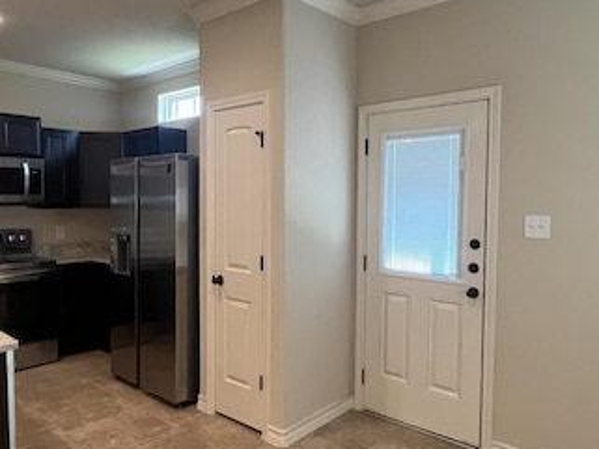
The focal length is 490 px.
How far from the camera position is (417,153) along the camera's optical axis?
10.1ft

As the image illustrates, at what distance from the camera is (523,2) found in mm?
2633

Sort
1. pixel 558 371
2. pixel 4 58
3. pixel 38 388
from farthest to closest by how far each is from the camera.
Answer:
pixel 4 58
pixel 38 388
pixel 558 371

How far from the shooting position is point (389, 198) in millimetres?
3219

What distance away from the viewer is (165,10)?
330 centimetres

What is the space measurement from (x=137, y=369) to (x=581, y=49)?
3573 millimetres

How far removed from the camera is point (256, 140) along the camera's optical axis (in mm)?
3002

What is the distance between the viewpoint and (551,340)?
2.61 m

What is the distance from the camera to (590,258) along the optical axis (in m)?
2.48

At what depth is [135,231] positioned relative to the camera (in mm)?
3683

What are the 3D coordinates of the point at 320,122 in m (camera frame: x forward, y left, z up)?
(3.08, -0.13, 0.65)

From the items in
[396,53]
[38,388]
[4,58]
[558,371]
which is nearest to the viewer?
[558,371]

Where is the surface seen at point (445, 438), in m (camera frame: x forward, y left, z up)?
(3.02, -0.90, -1.32)

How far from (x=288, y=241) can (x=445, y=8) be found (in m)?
1.67

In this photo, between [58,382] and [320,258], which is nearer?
[320,258]

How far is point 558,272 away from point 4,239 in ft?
15.0

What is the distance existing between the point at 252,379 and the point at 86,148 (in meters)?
3.01

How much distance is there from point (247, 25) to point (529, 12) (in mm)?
1600

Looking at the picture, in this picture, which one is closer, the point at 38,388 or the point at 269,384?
the point at 269,384

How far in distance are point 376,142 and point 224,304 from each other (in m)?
1.48

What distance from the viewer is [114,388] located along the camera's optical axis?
3809 millimetres

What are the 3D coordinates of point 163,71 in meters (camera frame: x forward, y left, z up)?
(4.80, 1.34, 1.50)
